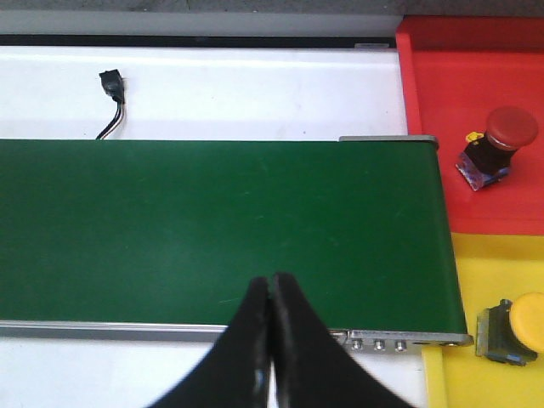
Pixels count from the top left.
- To aim at the red tray seen at (467, 67), where should the TCP go, across and up or down (cm)? Round it.
- 21 centimetres right and 4 centimetres up in the gripper frame.
- By how much, and which way, is the yellow tray seen at (499, 267) off to the side of the gripper (cm)? Round it.
- 19 centimetres right, approximately.
- How far does the red button seen at (512, 127) sit to either side of the jaws (cm)? Round it.
- Just about 19 centimetres right.
